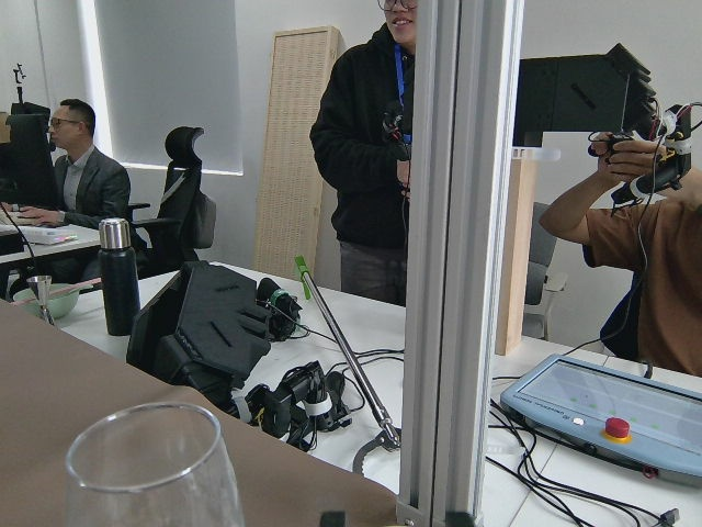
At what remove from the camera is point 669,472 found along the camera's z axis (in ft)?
2.10

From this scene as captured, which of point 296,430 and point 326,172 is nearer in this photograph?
point 296,430

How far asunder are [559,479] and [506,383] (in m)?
0.24

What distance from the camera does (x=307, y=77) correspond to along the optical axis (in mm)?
2663

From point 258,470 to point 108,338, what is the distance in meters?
0.70

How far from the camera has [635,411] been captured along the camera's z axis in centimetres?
74.4

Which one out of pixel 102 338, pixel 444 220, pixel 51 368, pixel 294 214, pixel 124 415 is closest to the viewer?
pixel 124 415

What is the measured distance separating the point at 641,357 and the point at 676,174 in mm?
528

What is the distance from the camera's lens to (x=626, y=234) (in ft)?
4.26

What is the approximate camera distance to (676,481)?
638mm

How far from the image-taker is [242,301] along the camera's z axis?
873 millimetres

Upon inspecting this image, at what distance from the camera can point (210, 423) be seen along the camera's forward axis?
0.766ft

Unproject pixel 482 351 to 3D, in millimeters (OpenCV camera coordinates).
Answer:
(91, 63, 354)

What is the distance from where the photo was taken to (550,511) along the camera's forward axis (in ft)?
1.95

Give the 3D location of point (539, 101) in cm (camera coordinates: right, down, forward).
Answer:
(31.6, -27.1, 85.8)

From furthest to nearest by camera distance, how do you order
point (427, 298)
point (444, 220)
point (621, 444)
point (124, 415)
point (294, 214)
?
point (294, 214) → point (621, 444) → point (427, 298) → point (444, 220) → point (124, 415)

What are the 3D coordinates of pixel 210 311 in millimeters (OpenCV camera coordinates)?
(-225, 78, 801)

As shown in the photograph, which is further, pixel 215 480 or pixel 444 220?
pixel 444 220

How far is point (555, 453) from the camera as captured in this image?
69.8cm

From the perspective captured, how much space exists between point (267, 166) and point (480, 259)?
2.61m

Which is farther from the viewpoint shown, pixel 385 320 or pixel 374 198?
pixel 374 198

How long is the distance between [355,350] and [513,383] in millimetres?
318

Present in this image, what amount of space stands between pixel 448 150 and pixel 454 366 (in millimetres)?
152
